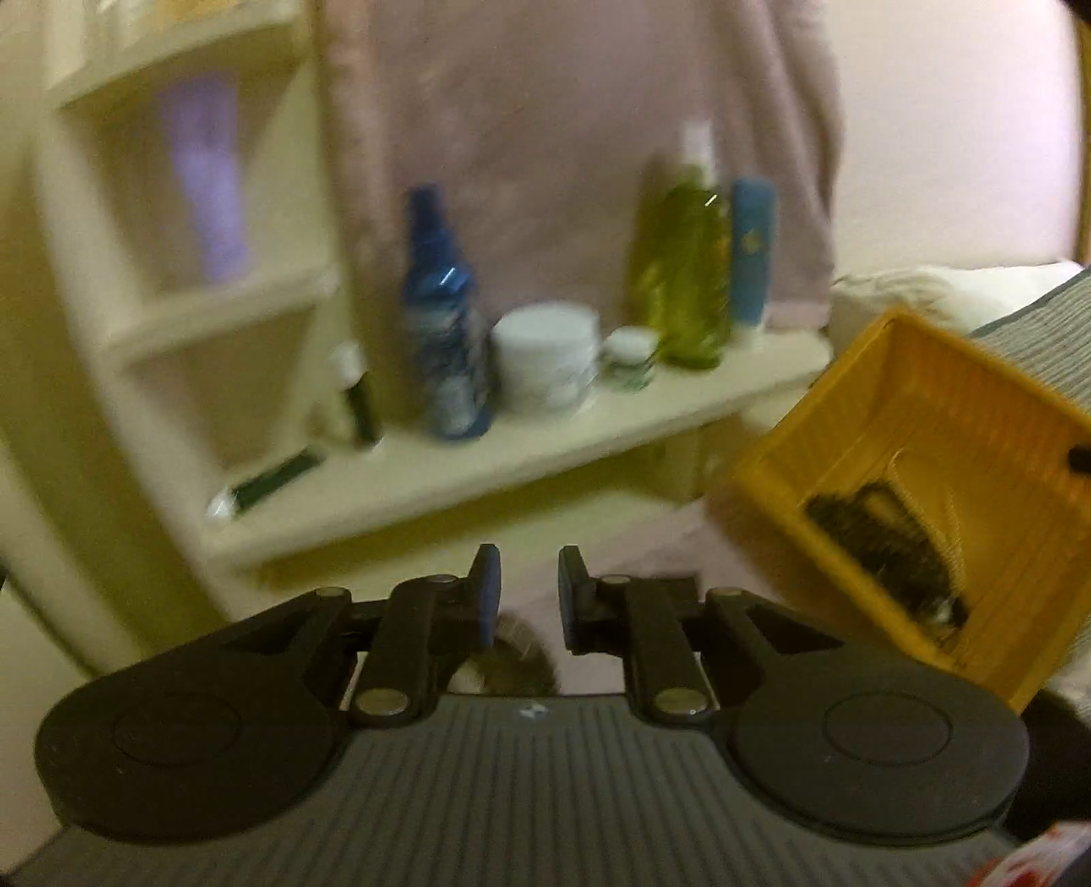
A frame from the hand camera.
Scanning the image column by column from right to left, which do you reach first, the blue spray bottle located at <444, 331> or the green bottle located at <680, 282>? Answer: The green bottle
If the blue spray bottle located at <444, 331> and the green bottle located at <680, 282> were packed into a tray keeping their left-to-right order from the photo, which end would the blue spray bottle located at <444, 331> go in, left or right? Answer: Left
